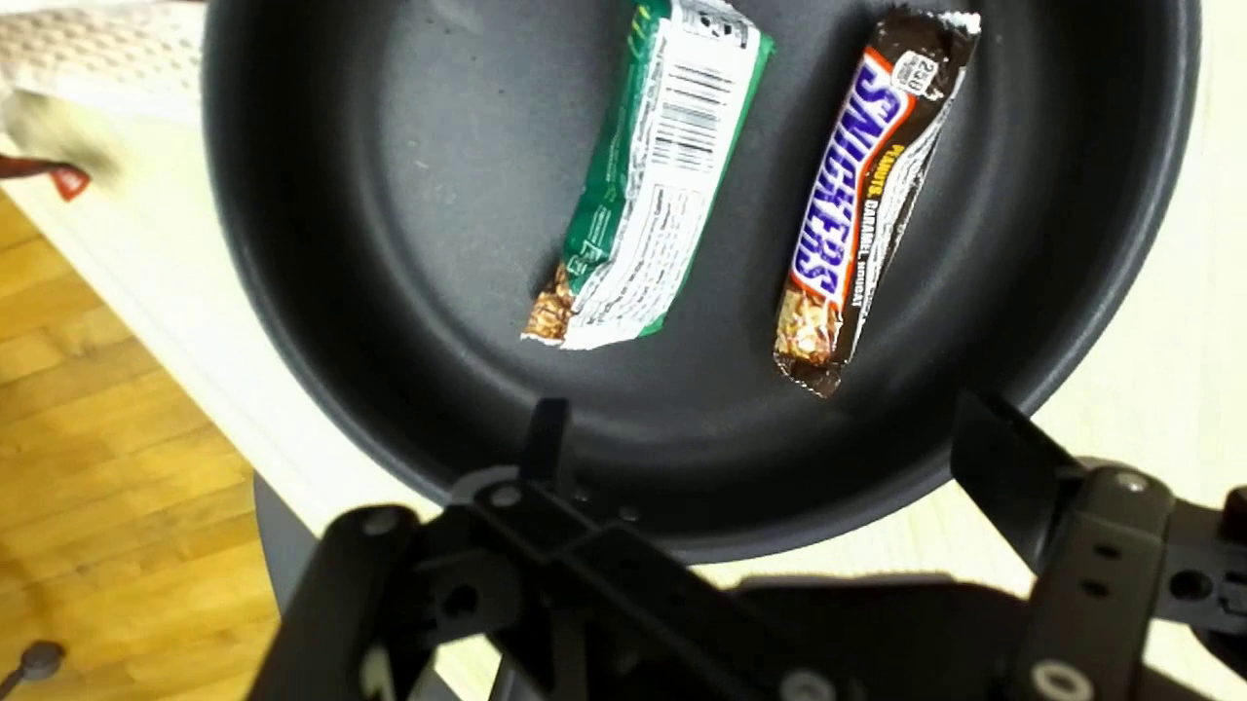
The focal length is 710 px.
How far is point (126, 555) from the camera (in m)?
1.289
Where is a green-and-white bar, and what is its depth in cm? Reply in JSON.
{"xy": [647, 185], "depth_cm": 22.9}
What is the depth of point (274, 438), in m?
0.310
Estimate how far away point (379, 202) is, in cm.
25.0
